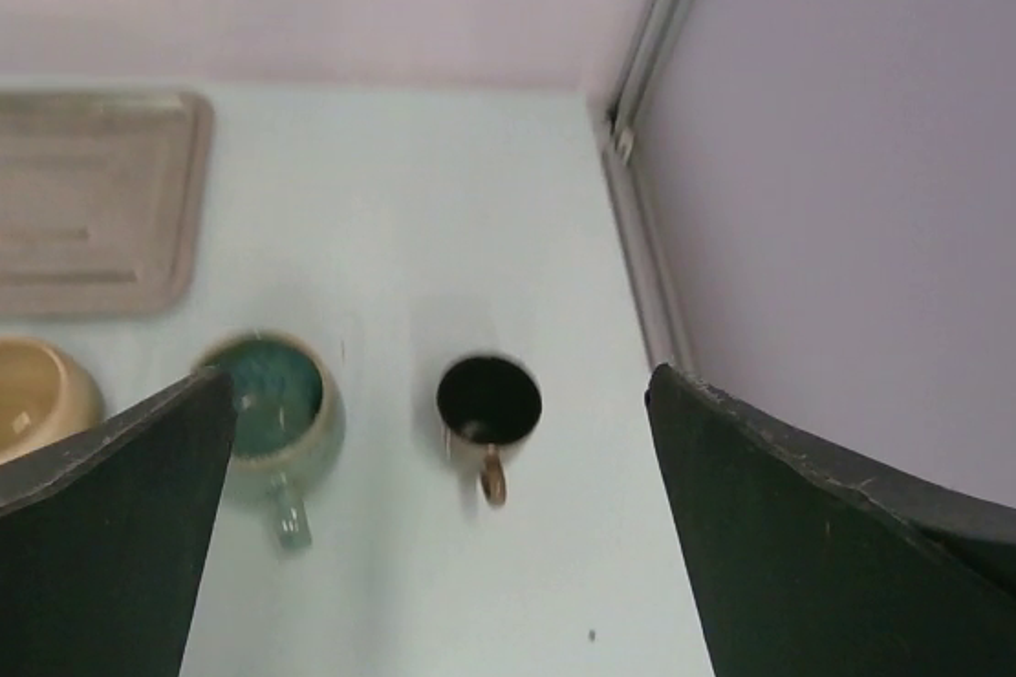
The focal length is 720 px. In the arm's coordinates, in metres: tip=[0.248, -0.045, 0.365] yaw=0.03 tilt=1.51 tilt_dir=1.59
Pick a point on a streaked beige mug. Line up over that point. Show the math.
Streaked beige mug: pixel (2, 397)
Going straight down, the gripper lands at: (401, 664)
Error right in the image: about -0.266 m
Error up in the image: about 0.146 m
Image right, in the arm's axes = (cos(yaw), sin(yaw)) = (cos(0.03), sin(0.03)) = (1.000, 0.030)
Image up, in the arm's axes = (-sin(yaw), cos(yaw)) = (-0.030, 1.000)
Move = error right * image right + error up * image up = -0.266 * (1.000, 0.030) + 0.146 * (-0.030, 1.000) = (-0.270, 0.138) m
Goal = tip + move = (0.248, -0.045) + (-0.270, 0.138) = (-0.022, 0.093) m
Length of the move = sqrt((-0.270)^2 + 0.138^2) = 0.303 m
Lined up before the move (within 0.02 m)? 0.303 >= 0.02, so no
